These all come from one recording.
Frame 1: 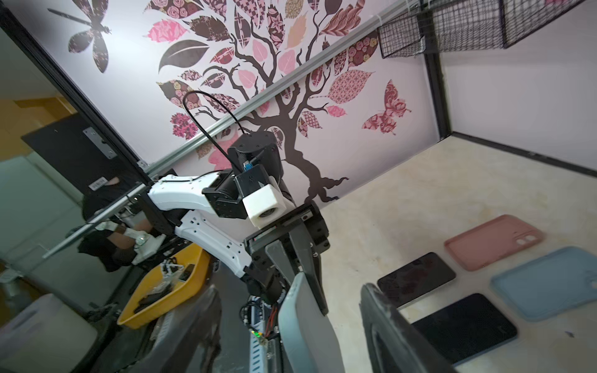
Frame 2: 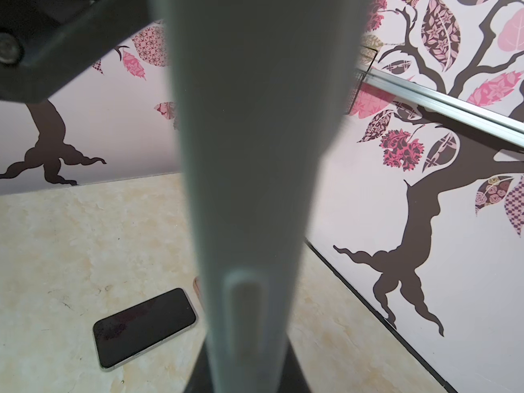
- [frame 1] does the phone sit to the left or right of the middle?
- Right
